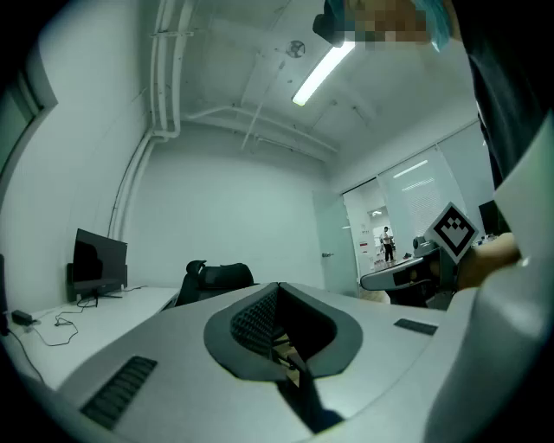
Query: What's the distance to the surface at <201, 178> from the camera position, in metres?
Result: The surface at <201, 178> sits about 1.881m away.
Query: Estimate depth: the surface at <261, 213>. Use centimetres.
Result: The camera is 228.1cm from the surface at <261, 213>.
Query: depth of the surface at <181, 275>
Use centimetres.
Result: That's 139.8cm.
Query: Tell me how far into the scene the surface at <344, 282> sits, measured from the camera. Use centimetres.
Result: About 260.7cm from the camera.
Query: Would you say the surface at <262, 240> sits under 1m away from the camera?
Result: no
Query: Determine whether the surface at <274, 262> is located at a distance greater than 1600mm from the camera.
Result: yes
